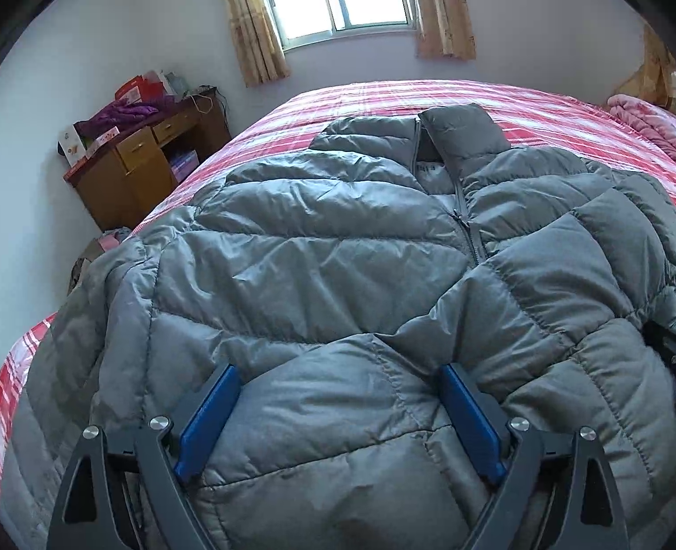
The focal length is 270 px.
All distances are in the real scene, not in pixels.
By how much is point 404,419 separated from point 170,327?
4.24 inches

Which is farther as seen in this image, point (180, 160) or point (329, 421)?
point (180, 160)

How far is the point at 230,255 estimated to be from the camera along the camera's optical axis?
128 mm

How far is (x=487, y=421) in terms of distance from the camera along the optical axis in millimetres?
61

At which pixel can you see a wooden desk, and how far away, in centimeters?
(135, 171), 104.5 centimeters

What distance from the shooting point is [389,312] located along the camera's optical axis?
0.364 feet

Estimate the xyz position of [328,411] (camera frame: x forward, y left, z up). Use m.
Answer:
(0.078, 0.003, -0.042)

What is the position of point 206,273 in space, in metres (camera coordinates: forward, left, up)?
(0.124, 0.065, 0.001)

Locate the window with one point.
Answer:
(339, 6)

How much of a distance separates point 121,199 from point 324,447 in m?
1.61

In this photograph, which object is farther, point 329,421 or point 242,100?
point 242,100

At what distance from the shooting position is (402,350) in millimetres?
98

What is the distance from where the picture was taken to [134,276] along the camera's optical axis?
11.9cm

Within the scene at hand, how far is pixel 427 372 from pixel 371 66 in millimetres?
2007

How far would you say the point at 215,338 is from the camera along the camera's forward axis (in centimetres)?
10.8

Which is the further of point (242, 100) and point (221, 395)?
point (242, 100)

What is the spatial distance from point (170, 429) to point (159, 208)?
39.3 cm

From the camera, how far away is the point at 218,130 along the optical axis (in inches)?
66.86

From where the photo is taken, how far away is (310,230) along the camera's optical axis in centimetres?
13.5
